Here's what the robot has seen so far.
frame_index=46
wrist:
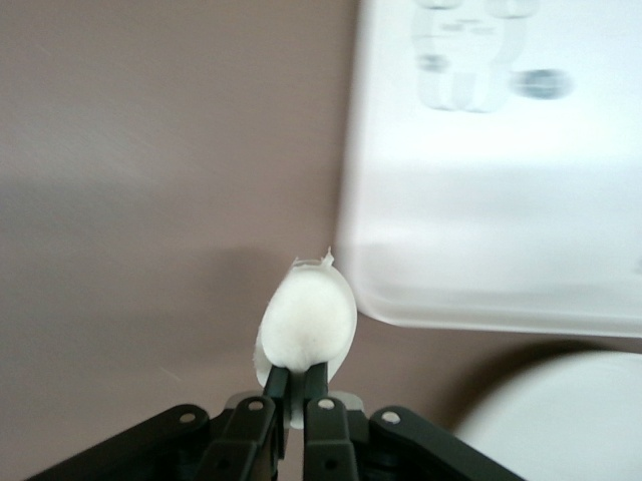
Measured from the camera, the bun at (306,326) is 5.6 inches away.
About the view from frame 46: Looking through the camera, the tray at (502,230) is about 8.7 inches away.
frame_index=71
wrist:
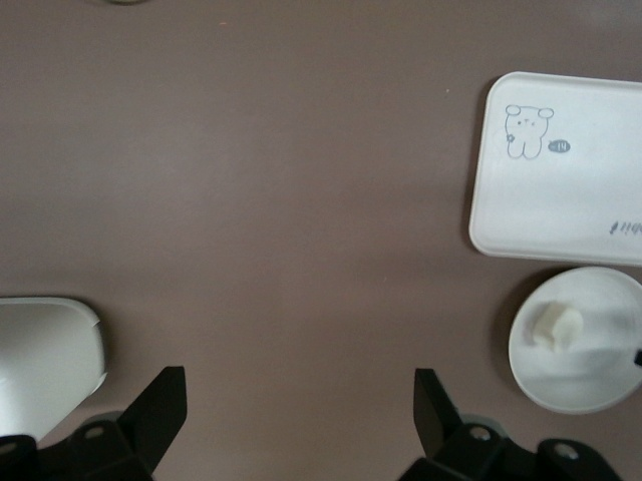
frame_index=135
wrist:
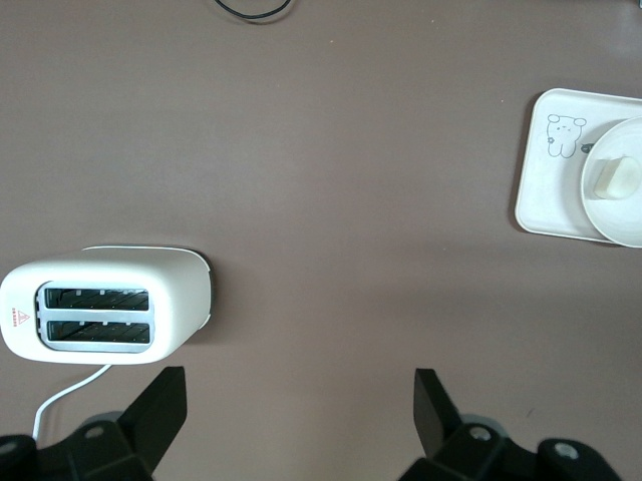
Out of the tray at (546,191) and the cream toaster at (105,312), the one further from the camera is the tray.
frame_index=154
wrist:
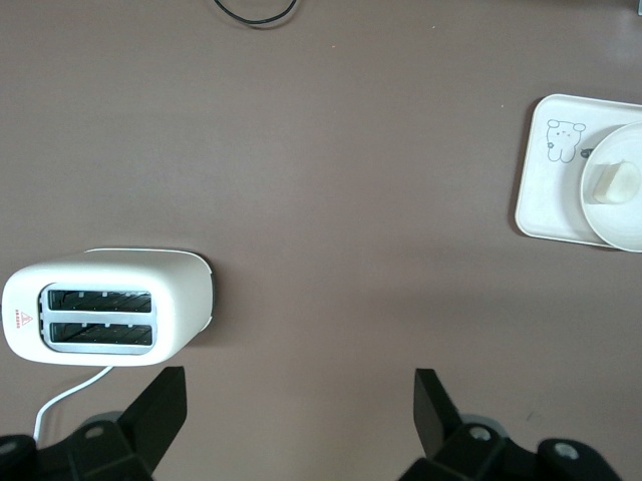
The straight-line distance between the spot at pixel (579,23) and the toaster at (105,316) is 31.7 inches.
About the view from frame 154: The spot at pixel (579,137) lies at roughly 23.7 inches from the camera.
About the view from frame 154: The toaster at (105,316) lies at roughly 19.9 inches from the camera.
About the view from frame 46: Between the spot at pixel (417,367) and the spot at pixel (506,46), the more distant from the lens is the spot at pixel (417,367).
